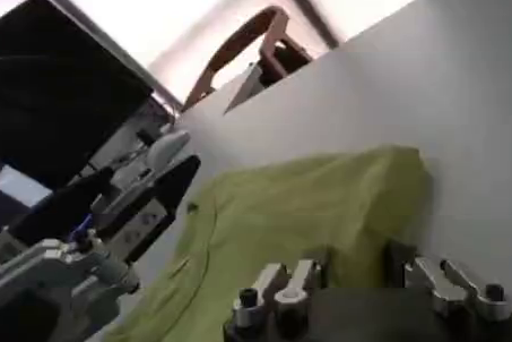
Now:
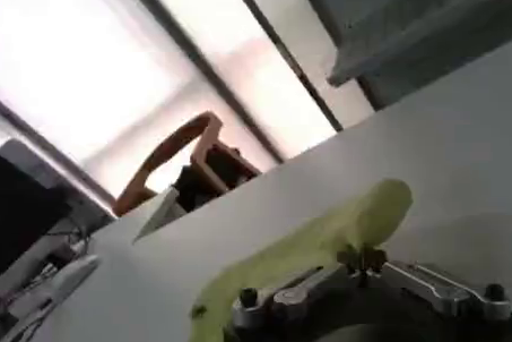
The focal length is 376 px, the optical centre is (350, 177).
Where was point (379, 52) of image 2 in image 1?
out of view
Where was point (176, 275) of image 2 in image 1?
[293, 125]
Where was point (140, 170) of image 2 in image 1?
[207, 68]
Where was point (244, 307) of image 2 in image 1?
on the gripper
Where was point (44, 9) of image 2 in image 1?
out of view
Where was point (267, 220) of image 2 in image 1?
[407, 53]
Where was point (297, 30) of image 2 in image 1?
out of view
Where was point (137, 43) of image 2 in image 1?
out of view
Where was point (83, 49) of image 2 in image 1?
out of view
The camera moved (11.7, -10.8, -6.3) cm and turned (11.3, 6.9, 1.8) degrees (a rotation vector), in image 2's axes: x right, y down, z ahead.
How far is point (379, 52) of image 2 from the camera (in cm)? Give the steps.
Same point in image 1: out of view, so can't triangulate
Estimated depth ≈ 100.4 cm
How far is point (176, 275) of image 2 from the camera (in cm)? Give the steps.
Same point in image 1: (293, 125)
Lens distortion: small
With the camera's turn undone = (293, 125) rotated by (-11.3, -6.9, -1.8) degrees = (246, 202)
Parallax in y = 202 - 275 = -73 px
Pixels from centre = 202 - 177 = 25 px
Depth = (focal length * move down - pixels from centre * move ahead) / parallax = (376 * (-10.8) - 25 * (-6.3)) / (-73) = (-4060.8 - (-157.5)) / (-73) = -3903.3 / (-73) = 53.5 cm
